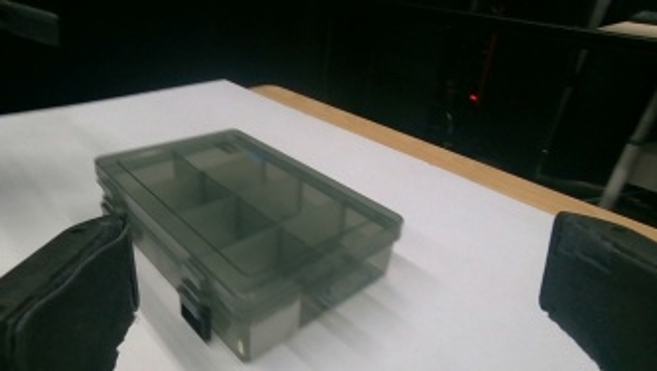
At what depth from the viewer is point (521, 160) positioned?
183.8 cm

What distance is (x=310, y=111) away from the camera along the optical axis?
0.663m

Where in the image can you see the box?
[241,229]

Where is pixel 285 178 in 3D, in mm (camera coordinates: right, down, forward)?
(-35, -5, 337)

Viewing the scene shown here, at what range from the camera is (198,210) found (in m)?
0.283

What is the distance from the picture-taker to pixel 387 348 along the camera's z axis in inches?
9.81

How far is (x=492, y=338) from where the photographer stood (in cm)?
26.4

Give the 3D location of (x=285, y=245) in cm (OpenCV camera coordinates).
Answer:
(-2.6, 3.6, 25.2)

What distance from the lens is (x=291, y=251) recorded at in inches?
9.68

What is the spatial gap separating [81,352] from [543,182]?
2132mm

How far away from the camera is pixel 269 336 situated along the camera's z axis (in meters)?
0.230

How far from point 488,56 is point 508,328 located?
188.7 centimetres

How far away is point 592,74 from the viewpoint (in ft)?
5.832

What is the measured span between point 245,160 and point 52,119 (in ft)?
1.014

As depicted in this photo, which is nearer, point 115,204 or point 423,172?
point 115,204

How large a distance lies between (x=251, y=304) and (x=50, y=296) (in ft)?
0.503

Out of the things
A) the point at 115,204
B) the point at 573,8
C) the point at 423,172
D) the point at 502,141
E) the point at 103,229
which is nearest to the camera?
the point at 103,229

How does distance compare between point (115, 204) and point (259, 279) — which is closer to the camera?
point (259, 279)
